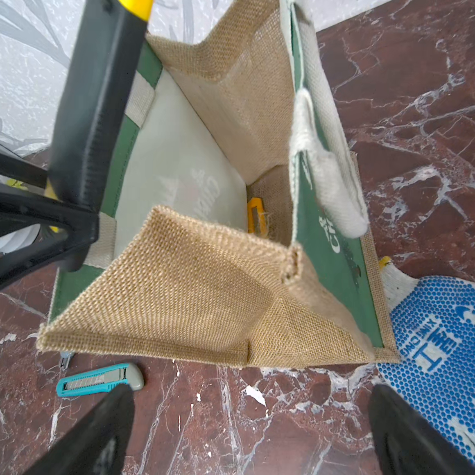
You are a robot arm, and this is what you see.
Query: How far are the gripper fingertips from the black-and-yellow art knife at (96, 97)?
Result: That's about 12.8cm.
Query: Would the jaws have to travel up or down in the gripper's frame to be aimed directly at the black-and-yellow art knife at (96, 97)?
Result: Go up.
